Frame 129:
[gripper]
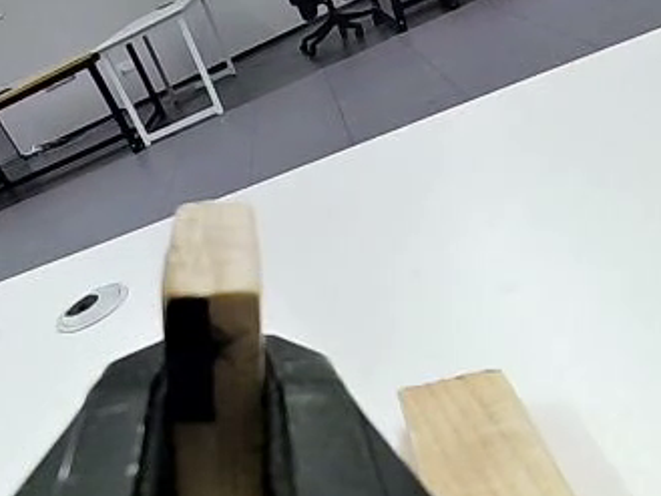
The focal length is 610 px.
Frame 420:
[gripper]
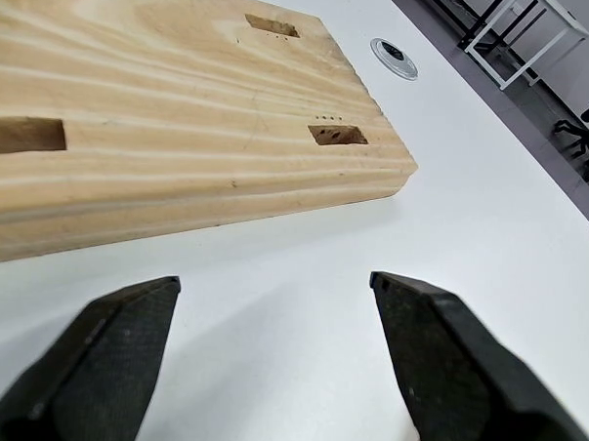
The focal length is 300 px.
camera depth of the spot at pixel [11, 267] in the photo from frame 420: 101 mm
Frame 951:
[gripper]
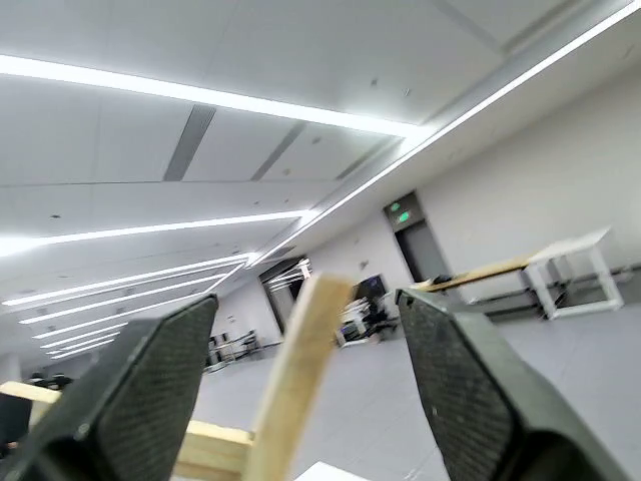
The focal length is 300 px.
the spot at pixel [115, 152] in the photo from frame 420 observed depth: 104 mm
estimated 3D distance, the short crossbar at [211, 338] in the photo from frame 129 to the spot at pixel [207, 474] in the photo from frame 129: 20 mm
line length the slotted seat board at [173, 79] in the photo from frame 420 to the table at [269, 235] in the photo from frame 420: 83 mm
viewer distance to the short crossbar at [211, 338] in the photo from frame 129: 72 mm
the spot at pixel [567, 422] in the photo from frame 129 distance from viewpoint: 219 mm
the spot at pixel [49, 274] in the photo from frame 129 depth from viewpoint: 490 mm
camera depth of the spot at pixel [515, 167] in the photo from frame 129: 374 mm
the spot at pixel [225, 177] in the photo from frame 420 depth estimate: 120 mm
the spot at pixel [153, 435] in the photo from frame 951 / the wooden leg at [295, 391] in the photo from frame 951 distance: 139 mm
